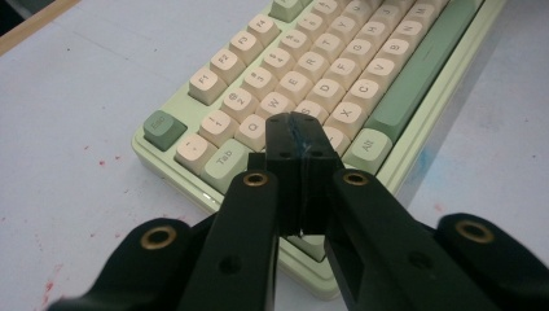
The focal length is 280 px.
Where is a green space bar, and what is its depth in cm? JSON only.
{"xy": [391, 114], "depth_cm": 14.5}
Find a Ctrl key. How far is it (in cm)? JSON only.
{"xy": [165, 128], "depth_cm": 15.5}
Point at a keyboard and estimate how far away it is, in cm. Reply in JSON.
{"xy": [358, 62], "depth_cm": 16.8}
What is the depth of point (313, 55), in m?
0.173
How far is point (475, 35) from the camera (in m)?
0.172
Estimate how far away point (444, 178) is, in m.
0.152
